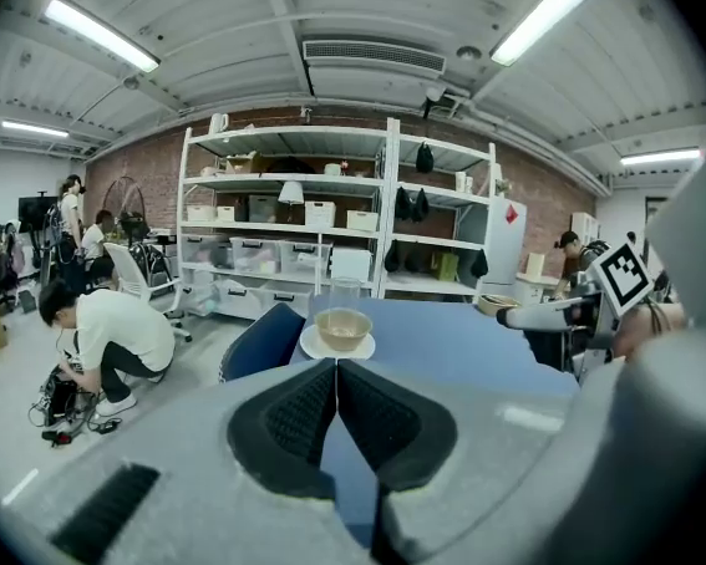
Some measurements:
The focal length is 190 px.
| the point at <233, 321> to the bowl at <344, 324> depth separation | 1.4m |
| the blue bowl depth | Not in view |
